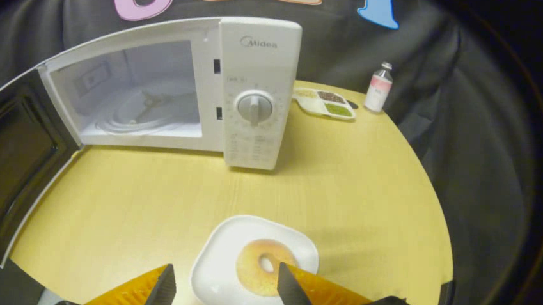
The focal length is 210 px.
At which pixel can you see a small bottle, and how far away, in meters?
[378,87], 0.505 meters

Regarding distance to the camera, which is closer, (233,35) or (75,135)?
(233,35)

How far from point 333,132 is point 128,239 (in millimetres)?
448

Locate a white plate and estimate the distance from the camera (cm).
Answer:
[224,275], 18.9 cm

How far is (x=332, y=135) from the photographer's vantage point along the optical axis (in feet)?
1.422

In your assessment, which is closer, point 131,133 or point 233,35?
point 233,35

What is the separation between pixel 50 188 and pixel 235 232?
1.293ft

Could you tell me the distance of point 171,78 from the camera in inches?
18.34

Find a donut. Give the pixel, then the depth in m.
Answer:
(262,268), 0.199 m

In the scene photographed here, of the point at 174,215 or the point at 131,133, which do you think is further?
the point at 131,133

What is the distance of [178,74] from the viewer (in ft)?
1.521

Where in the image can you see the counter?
[147, 206]

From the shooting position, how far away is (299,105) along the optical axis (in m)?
0.516

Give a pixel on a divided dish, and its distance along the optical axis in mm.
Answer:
(326, 105), 524 mm

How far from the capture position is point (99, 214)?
214 millimetres

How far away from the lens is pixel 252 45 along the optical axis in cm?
18.4

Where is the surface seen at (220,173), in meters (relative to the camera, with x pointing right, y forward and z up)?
(-0.079, 0.314, -0.037)

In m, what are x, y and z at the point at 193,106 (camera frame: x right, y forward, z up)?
(-0.149, 0.380, 0.109)

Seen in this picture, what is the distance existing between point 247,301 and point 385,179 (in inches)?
13.34

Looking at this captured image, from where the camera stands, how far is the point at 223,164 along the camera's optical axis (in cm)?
33.1

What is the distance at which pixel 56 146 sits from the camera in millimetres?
224

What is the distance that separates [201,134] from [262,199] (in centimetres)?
14.9
